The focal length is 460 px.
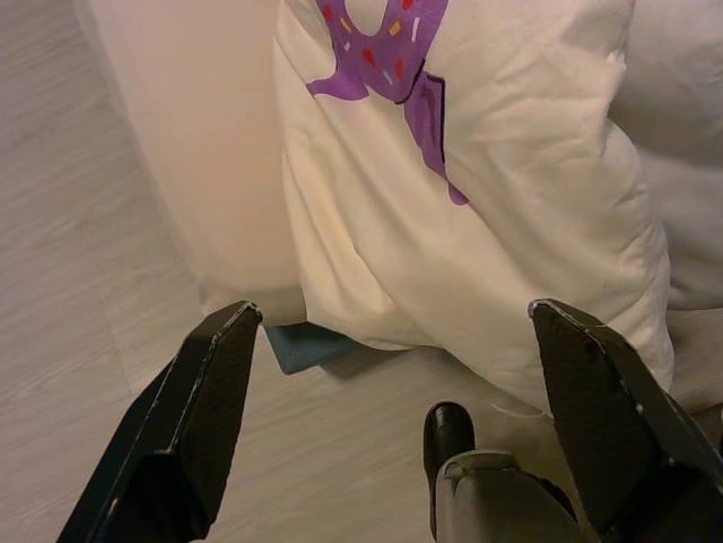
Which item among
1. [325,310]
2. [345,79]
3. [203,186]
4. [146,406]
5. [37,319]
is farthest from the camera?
[37,319]

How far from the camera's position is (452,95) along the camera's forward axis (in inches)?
6.35

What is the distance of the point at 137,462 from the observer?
6.3cm

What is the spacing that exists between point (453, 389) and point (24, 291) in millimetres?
787

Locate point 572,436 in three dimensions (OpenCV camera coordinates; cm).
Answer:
(4.0, 3.2, 9.0)

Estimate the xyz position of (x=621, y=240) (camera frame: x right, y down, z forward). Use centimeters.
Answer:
(8.9, -1.1, 16.2)

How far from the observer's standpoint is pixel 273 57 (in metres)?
0.295

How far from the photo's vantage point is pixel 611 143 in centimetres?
14.9

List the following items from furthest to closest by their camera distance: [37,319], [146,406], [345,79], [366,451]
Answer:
[37,319]
[366,451]
[345,79]
[146,406]

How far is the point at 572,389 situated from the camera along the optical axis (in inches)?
3.59

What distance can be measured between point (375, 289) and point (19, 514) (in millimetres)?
860

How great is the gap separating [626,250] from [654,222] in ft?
0.050

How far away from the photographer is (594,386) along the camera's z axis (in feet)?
0.272

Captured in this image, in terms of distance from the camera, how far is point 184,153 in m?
0.351

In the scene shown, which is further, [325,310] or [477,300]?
[325,310]

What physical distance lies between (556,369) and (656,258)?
0.350 feet

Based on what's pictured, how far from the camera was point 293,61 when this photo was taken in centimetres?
26.9

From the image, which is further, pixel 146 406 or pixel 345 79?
pixel 345 79

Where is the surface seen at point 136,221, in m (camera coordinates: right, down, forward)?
(-0.435, -0.094, 0.829)

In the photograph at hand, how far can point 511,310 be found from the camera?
0.188 metres

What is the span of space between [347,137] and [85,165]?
2.720ft

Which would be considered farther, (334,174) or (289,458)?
(289,458)

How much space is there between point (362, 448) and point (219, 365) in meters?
0.662
